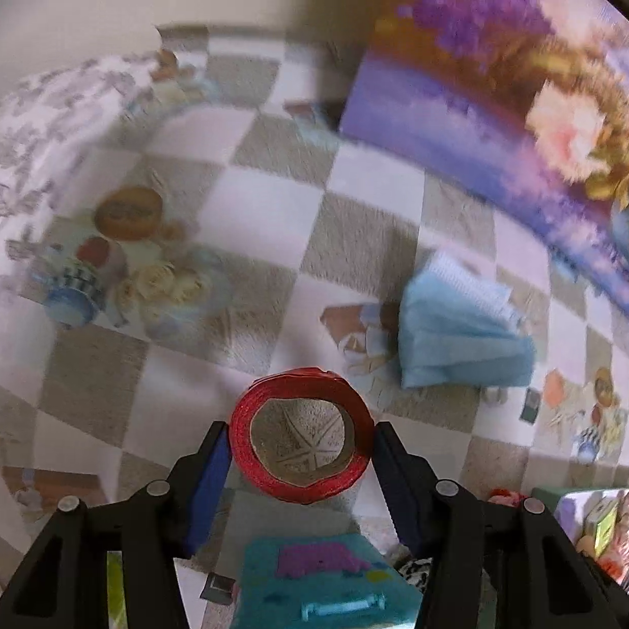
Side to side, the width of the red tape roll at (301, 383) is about 2.2 inches.
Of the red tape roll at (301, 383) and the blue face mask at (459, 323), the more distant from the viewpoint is the blue face mask.
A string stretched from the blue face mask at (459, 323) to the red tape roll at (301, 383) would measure 3.9 inches.
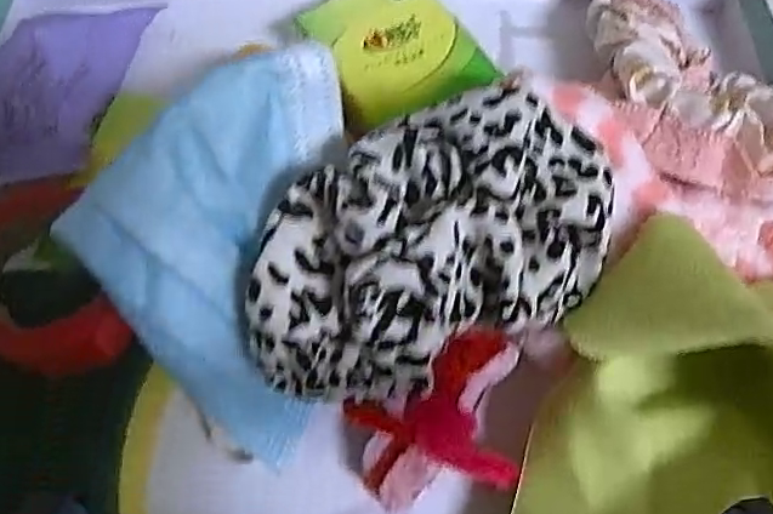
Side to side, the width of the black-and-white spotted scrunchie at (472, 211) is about 2.0 inches.
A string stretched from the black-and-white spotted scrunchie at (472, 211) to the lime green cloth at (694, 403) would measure 2.9 inches.
